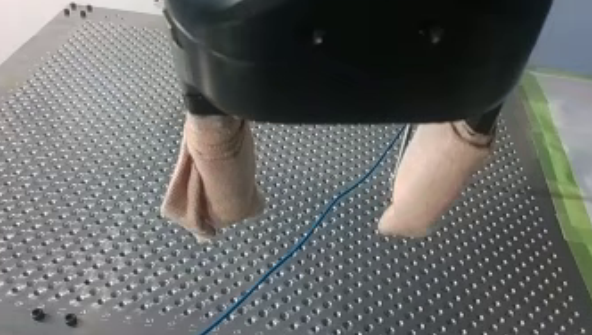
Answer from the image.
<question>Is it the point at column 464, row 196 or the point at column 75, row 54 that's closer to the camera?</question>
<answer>the point at column 464, row 196</answer>
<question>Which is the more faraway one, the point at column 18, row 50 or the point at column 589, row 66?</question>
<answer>the point at column 589, row 66</answer>
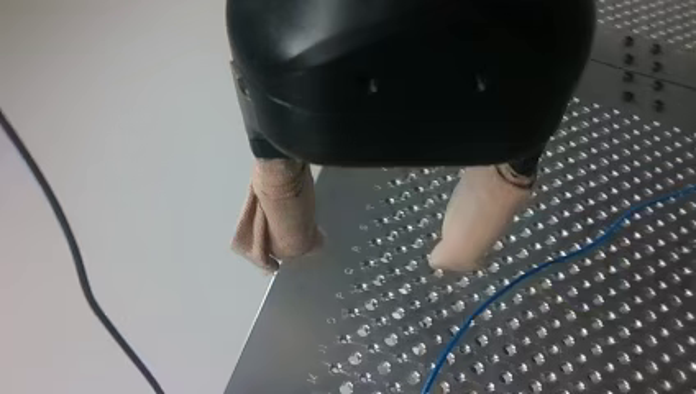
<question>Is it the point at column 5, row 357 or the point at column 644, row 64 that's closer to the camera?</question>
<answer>the point at column 5, row 357</answer>
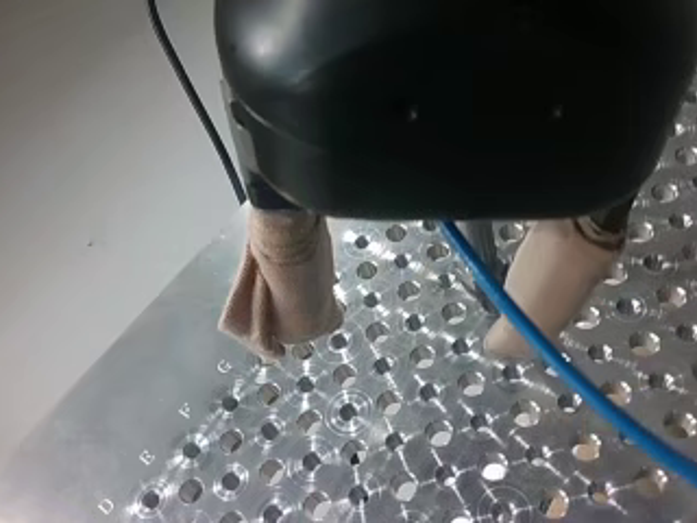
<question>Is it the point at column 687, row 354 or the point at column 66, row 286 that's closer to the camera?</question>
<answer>the point at column 687, row 354</answer>
